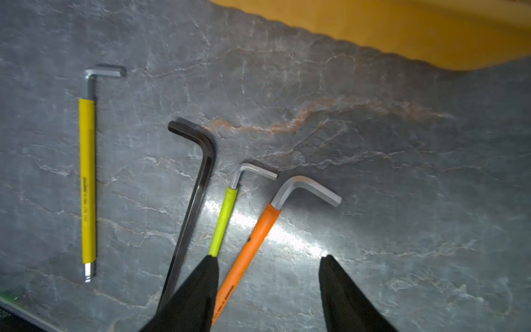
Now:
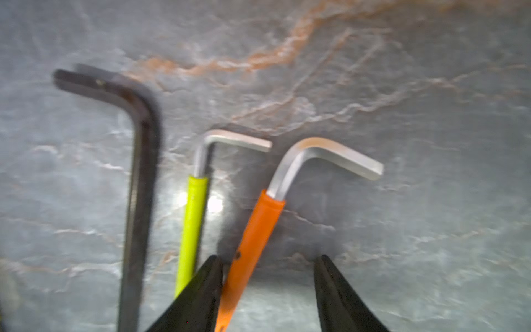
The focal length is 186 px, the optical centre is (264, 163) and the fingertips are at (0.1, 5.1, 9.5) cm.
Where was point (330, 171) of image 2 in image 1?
[311, 197]
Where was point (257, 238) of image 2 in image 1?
[261, 231]
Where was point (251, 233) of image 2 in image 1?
[258, 227]
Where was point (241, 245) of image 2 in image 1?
[251, 234]
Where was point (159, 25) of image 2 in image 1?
[225, 104]
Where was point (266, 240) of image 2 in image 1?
[267, 234]
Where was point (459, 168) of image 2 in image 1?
[394, 208]
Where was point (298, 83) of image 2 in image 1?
[296, 143]
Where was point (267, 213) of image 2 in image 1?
[269, 217]
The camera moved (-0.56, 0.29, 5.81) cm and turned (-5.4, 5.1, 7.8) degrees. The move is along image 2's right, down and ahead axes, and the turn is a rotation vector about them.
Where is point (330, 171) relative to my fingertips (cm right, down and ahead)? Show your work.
In image 1: (311, 197)
Lens distortion: small
Without the rotation = (311, 197) rotated by (5.4, -5.1, -7.8) degrees = (296, 173)
Shift in x = 296 - 330 = -34 px
Pixels from centre = 296 - 264 = 32 px
Depth = (focal length * move right - pixels from centre * move ahead) / shift = (186 * (-0.56) - 32 * 5.81) / (-34) = (-104.16 - 185.92) / (-34) = -290.08 / (-34) = 8.5 cm
Right of the camera = (x - centre x) * depth / focal length = (330 - 264) * 8.5 / 186 = 3.0 cm
Down from the camera = (y - centre y) * depth / focal length = (171 - 163) * 8.5 / 186 = 0.4 cm
From the fingertips = (right, down, depth) - fingertips = (3.0, 0.4, 8.5) - (0.1, 5.1, 9.5) = (2.9, -4.7, -1.0) cm
Would the fingertips close on that exact spot? no
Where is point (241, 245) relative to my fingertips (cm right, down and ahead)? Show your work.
In image 1: (251, 234)
Lens distortion: small, but non-square pixels can throw off triangulation
Depth ~ 8.6 cm
Right of the camera ~ -1.1 cm
Down from the camera ~ 3.6 cm
From the fingertips = (right, down, depth) - fingertips = (-1.1, 3.6, 8.6) - (0.1, 5.1, 9.5) = (-1.2, -1.5, -0.9) cm
Would the fingertips close on that exact spot? maybe
